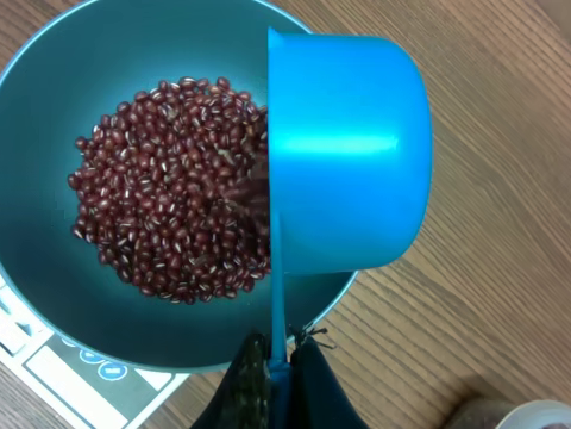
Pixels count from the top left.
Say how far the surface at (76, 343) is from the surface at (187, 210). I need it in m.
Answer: 0.083 metres
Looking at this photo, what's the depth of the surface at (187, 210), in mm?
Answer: 207 millimetres
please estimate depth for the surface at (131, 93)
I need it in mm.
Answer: 215 millimetres
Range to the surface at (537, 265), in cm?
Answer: 31.4 centimetres
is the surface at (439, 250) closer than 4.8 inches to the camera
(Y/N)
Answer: N
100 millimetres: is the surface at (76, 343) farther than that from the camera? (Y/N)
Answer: Y
